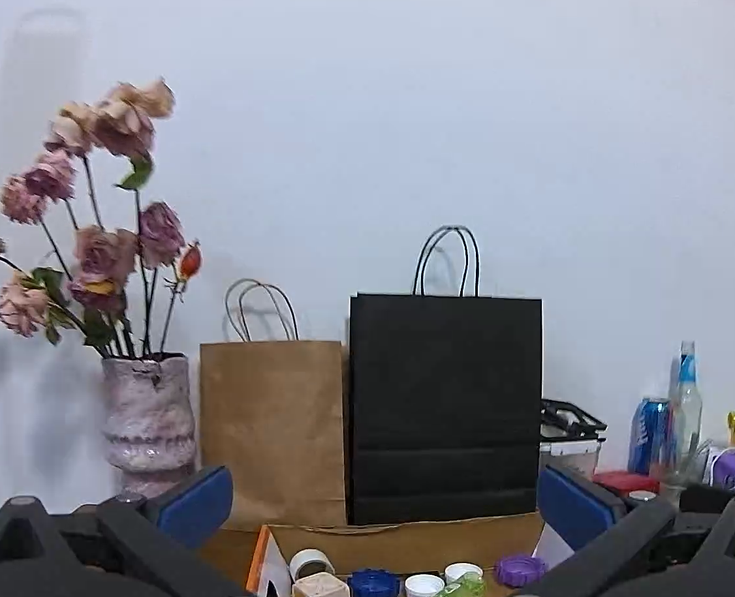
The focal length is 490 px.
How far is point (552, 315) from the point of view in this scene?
29.51 inches

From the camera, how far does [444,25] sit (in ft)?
2.51

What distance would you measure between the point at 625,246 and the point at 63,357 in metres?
0.97

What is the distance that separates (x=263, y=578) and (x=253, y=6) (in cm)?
86.0

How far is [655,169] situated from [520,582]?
0.75 meters

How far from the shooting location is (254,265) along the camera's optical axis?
71.5 centimetres

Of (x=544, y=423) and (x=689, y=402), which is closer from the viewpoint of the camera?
(x=544, y=423)

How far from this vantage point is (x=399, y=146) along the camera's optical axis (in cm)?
74.4

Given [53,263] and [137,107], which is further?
[53,263]

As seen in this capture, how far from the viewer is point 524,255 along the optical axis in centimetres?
75.1

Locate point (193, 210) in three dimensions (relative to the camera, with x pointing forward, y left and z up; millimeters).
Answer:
(712, 268, 140)

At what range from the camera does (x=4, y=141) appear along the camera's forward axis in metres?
0.69

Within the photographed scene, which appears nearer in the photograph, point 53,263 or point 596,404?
point 53,263

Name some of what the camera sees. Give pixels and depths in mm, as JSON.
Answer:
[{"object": "bottle", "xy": [687, 415], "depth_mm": 707}, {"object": "brown paper bag", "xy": [272, 432], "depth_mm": 635}, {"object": "white cap", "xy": [423, 588], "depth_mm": 430}, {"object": "purple cap", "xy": [520, 570], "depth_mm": 452}, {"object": "can", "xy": [651, 435], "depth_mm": 705}, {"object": "black paper bag", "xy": [445, 409], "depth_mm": 613}]

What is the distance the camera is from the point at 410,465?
1.976ft

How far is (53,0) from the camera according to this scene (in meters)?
0.71

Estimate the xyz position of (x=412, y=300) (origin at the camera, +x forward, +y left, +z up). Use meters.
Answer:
(0.627, -0.057, -0.002)
